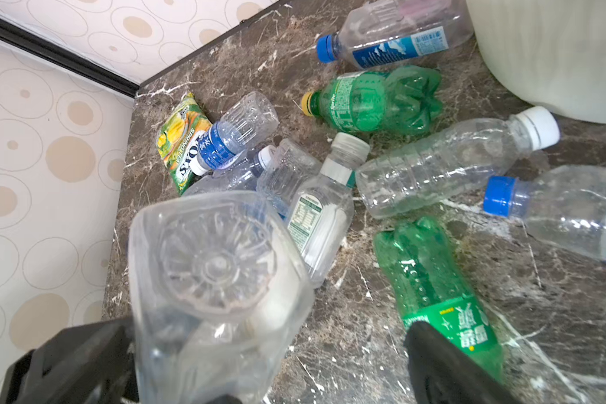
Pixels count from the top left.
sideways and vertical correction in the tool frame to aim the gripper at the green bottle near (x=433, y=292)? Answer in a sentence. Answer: Move the gripper 13.3 centimetres right and 9.4 centimetres down.
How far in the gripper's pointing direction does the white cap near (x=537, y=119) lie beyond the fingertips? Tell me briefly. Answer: About 15.9 centimetres along the axis.
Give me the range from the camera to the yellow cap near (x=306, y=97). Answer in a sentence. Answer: It's about 38.0 centimetres away.
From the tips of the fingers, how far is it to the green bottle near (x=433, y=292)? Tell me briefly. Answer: Around 19.2 centimetres, I'd say.
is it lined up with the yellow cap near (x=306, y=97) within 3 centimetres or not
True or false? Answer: False
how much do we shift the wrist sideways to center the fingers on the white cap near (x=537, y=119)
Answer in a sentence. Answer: I'd say 21.6 centimetres right.
